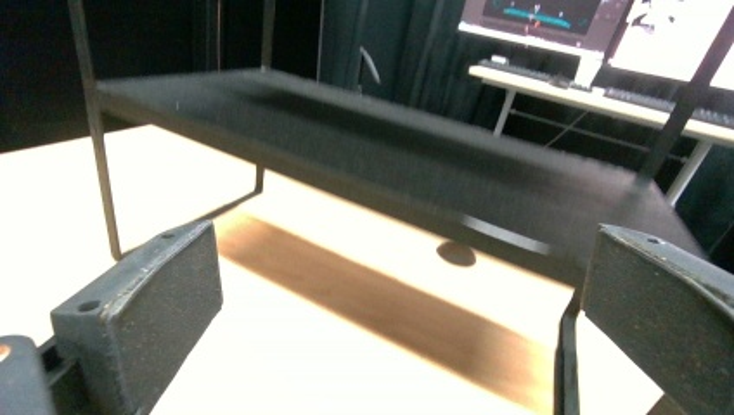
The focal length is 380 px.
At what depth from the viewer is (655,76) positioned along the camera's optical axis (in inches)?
53.78

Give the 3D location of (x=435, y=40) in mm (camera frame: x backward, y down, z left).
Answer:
(-1669, -742, -307)

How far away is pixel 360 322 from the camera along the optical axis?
0.682ft

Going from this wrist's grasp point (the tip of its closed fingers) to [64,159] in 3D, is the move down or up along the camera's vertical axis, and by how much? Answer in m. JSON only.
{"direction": "up", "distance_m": 0.049}

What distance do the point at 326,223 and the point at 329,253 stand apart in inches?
1.49

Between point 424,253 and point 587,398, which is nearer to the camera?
point 587,398

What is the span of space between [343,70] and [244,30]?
1.542ft

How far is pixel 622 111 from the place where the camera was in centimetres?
111.7

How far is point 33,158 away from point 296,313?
0.974 ft

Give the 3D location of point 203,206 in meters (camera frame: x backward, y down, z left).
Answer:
(-0.300, 0.000, 0.130)

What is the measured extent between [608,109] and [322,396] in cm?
127.4

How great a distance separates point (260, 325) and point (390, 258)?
0.106 meters

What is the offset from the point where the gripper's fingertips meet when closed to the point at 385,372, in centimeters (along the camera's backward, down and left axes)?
(-7.0, 7.4, 0.0)

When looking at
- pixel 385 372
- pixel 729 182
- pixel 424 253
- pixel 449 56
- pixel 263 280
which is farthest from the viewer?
pixel 449 56

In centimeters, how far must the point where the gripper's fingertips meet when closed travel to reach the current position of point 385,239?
17.5

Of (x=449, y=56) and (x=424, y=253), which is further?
(x=449, y=56)

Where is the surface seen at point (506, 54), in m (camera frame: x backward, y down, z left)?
(-1.597, -0.652, -0.596)

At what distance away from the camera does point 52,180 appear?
29.8 cm

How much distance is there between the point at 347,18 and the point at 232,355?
5.369 feet

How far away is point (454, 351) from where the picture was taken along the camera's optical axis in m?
0.201

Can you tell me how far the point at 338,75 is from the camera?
1665 millimetres

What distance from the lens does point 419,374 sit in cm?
18.5

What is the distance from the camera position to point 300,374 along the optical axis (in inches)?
6.80

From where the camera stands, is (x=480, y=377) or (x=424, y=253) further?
(x=424, y=253)

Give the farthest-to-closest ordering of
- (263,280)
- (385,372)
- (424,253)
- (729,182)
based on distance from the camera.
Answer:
(729,182)
(424,253)
(263,280)
(385,372)

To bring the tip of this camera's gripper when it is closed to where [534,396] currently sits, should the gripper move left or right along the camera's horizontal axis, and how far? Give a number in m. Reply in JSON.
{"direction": "right", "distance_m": 0.074}

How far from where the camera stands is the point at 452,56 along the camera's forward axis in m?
1.662
